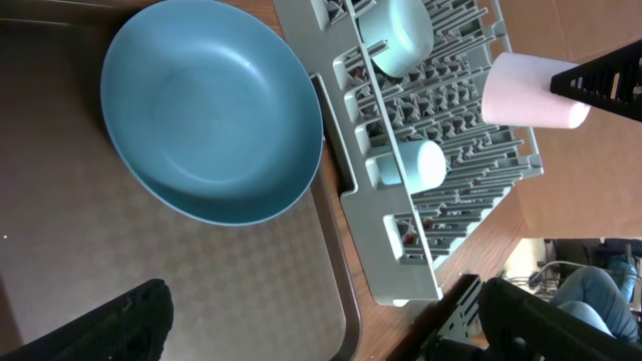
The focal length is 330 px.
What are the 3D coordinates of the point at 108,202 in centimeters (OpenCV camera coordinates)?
(-17.1, 1.7, 25.7)

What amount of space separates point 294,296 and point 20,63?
307mm

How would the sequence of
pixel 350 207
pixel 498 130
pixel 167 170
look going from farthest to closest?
pixel 498 130
pixel 350 207
pixel 167 170

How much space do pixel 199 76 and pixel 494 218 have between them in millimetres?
681

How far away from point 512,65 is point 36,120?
0.411m

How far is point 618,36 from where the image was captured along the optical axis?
0.636 m

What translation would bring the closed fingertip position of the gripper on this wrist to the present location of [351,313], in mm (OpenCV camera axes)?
(35, 128, 303)

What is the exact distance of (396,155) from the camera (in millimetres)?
353

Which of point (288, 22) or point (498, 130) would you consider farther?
point (498, 130)

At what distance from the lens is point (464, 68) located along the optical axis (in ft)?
2.295

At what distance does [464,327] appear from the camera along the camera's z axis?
53.4 cm

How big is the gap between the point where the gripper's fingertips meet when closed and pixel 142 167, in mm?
226

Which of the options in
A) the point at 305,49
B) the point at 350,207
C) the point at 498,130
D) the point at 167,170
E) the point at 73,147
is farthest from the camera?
the point at 498,130

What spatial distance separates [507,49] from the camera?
2.200 feet

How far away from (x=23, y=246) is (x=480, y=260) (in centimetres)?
70.0

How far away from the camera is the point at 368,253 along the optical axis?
42.0 centimetres

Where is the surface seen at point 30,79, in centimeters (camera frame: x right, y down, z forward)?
(-21.4, -7.4, 23.5)

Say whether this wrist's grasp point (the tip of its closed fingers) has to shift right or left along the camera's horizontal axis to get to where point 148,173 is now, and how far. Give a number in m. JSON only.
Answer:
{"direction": "left", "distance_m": 0.143}

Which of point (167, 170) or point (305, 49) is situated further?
point (305, 49)

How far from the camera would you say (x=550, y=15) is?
0.693 metres

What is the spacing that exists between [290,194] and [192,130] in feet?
0.362

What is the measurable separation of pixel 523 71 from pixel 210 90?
1.007 ft

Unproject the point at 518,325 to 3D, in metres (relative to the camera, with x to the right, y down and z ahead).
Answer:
(0.046, 0.034, 0.076)

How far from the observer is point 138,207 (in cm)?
27.1

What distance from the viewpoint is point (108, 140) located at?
0.862ft

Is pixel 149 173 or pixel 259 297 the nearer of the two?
pixel 149 173

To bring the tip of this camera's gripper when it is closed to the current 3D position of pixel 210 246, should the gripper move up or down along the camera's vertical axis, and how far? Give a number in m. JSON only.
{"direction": "down", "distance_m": 0.027}
